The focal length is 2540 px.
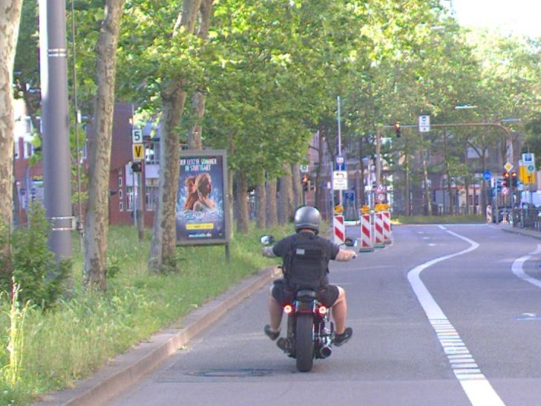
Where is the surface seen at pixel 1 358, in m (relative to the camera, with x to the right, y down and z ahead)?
(-1.97, 1.13, 18.81)

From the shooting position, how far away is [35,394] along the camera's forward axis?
17710mm

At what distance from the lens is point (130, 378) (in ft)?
72.6

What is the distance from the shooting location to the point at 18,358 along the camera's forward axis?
770 inches

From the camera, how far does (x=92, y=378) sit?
20986 mm

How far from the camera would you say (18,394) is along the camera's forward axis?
57.3ft

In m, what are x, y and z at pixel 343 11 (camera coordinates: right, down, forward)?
(1.91, -4.98, 66.54)

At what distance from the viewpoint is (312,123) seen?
69389 millimetres

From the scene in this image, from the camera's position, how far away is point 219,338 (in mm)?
31288

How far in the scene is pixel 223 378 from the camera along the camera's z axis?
24396mm

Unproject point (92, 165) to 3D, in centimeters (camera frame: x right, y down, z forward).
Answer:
(-219, -46, 3146)

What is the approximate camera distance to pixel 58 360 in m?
20.2
